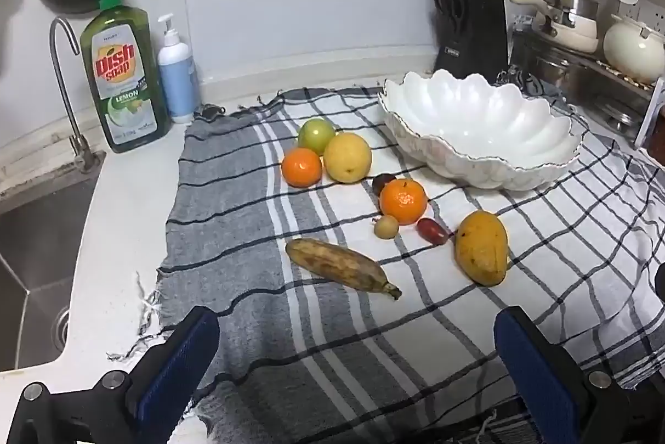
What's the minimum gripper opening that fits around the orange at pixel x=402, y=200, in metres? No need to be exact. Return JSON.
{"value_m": 0.05}
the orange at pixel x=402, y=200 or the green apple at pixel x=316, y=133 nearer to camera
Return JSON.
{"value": "orange"}
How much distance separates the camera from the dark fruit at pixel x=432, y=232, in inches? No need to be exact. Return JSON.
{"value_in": 12}
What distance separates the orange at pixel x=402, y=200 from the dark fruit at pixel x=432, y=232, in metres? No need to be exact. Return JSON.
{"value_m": 0.04}
